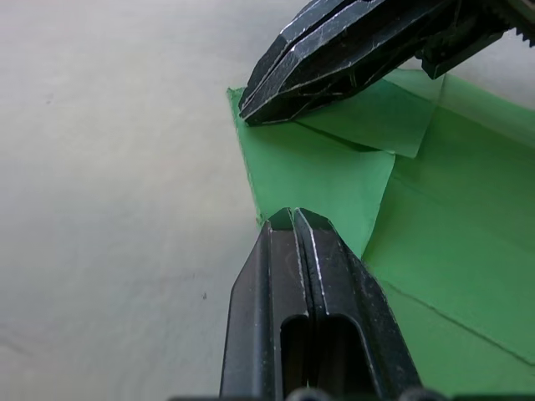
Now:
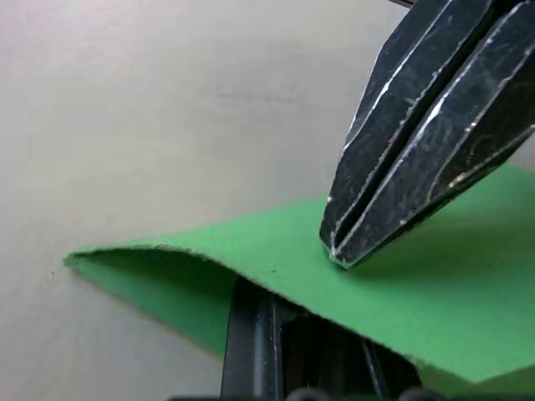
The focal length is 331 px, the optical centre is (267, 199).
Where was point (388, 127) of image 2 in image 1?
moved
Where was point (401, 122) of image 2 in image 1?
moved
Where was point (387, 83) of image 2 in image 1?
moved
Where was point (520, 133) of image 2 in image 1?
on the gripper
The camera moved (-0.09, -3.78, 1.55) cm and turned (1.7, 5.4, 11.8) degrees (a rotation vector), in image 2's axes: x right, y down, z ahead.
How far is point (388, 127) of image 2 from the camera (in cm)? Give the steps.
In image 1: it moved, so can't triangulate
Estimated depth ~ 6.6 cm
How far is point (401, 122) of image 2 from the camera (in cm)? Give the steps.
In image 1: it moved, so can't triangulate
Estimated depth ~ 6.4 cm
